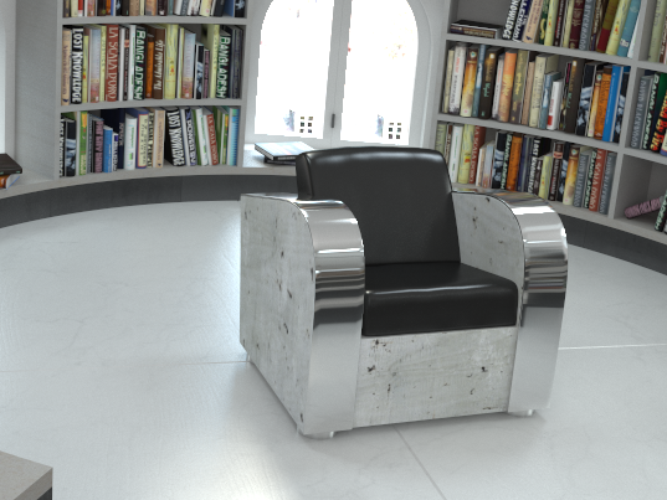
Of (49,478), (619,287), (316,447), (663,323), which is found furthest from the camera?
(619,287)

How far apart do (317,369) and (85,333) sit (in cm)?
105

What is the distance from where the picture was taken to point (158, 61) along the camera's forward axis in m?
5.06

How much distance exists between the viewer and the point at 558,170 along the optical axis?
522 cm

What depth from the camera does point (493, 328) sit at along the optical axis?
3.33 meters

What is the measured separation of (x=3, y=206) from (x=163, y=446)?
2.00 metres

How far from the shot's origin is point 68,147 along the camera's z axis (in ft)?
16.1

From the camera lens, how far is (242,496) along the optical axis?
2921 mm

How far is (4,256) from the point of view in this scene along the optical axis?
4425 mm

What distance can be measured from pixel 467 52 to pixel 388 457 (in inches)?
102

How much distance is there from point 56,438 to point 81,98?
2.18 m

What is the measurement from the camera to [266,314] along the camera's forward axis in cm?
346

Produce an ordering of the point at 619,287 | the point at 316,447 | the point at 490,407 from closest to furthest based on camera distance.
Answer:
the point at 316,447, the point at 490,407, the point at 619,287

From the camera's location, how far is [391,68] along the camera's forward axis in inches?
1246

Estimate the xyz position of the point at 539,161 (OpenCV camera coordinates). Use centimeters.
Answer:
(98, -42, 526)

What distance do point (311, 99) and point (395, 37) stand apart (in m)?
3.06

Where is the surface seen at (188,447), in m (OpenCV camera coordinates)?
(-0.41, 0.55, 3.13)

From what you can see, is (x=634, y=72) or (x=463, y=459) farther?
(x=634, y=72)

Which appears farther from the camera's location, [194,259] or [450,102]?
[450,102]

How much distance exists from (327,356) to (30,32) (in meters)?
2.51

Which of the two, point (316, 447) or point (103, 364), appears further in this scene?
point (103, 364)

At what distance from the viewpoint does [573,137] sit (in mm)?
5090

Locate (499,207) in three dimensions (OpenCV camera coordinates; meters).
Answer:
(0.51, -0.13, 3.41)
